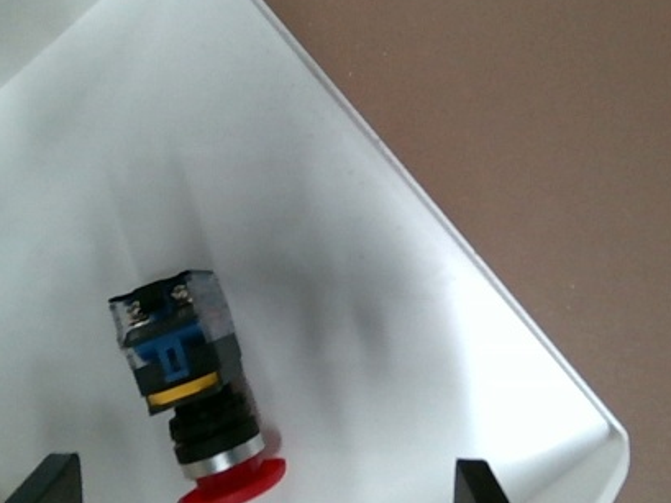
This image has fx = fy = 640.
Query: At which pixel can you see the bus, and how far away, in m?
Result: I'd need a view that shows the bus, and this one doesn't.
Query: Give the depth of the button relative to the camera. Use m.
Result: 0.201 m.
